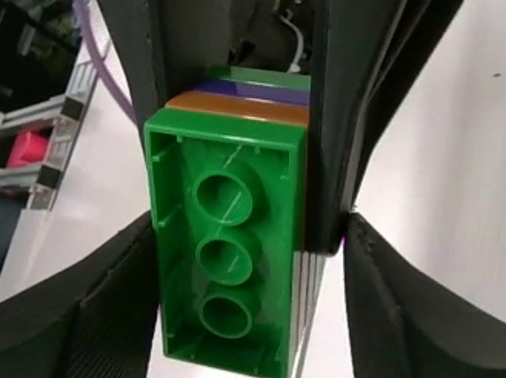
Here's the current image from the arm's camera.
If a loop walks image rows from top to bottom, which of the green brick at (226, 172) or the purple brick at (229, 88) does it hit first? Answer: the purple brick
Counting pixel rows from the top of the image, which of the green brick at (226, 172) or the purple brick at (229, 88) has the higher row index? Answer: the green brick
